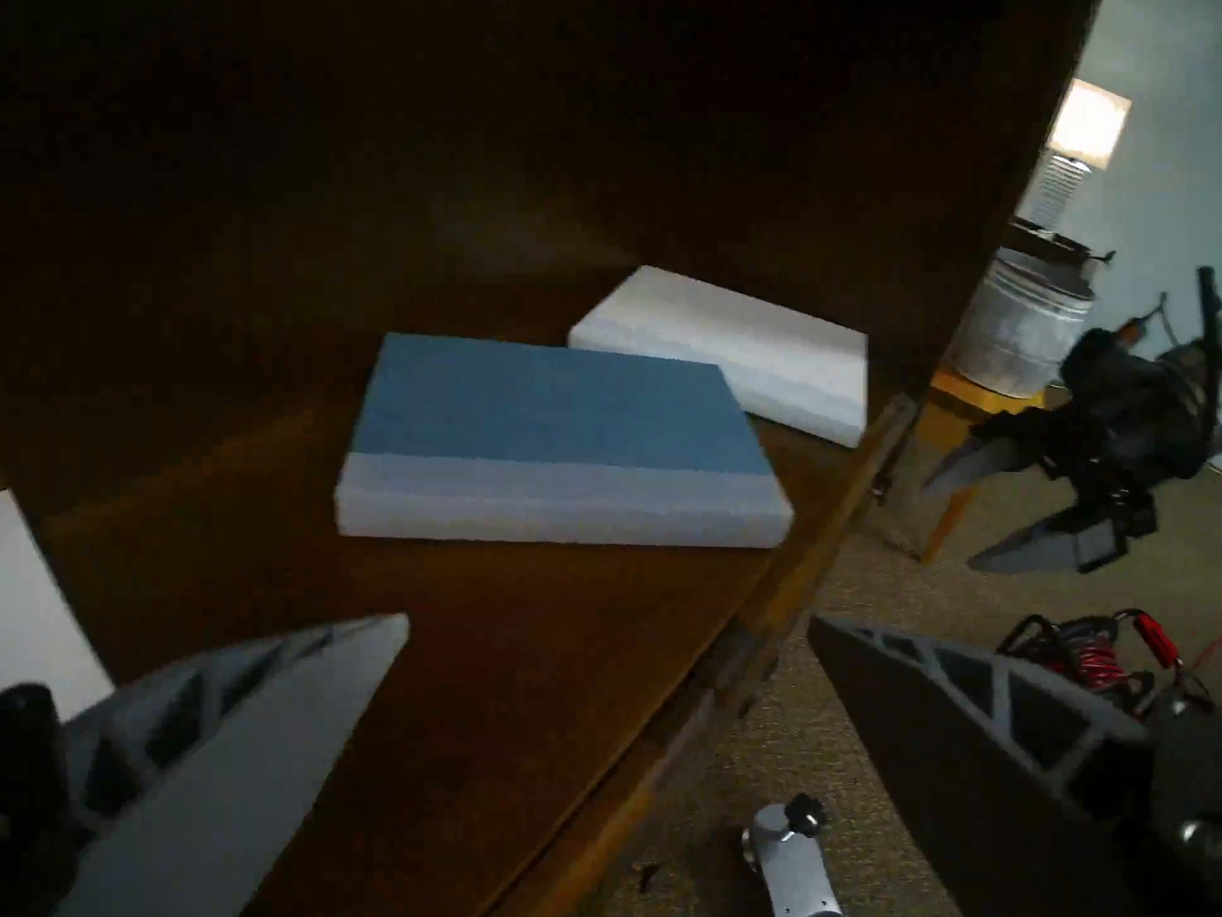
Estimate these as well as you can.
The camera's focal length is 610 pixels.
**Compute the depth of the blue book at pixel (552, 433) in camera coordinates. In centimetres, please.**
35.7 cm

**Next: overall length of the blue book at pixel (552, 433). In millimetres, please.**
240 mm

